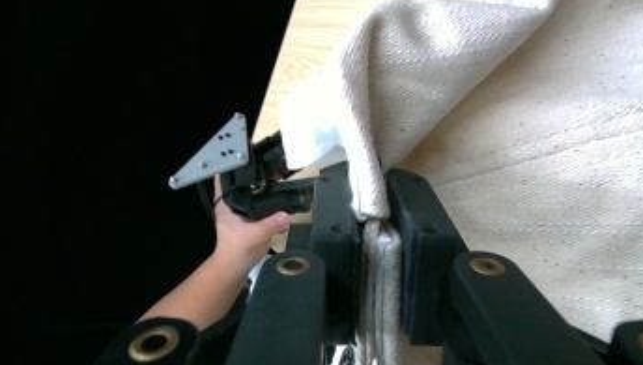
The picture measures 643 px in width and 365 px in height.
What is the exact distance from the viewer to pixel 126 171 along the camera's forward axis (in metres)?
1.117

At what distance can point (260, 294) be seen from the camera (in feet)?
0.218

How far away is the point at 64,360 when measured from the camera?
1.143 metres

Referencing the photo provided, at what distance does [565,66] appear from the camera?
157mm

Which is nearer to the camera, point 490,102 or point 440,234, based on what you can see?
point 440,234

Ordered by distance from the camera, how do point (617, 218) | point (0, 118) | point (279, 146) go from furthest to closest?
1. point (0, 118)
2. point (279, 146)
3. point (617, 218)

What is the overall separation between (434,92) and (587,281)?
0.093 metres

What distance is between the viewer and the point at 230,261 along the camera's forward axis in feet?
1.413

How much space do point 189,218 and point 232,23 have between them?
60.6cm

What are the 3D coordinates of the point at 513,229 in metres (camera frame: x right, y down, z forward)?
(0.076, 0.018, 0.159)

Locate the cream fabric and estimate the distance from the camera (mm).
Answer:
[591,120], 148 mm

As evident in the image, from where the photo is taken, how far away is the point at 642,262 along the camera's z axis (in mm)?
134

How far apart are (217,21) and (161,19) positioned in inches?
6.43

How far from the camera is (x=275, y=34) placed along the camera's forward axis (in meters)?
1.322

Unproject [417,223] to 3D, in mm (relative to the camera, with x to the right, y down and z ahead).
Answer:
(20, 8, 82)

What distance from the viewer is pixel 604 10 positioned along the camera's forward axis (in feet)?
0.492

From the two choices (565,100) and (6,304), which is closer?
(565,100)

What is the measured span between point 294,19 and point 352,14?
5.06 inches
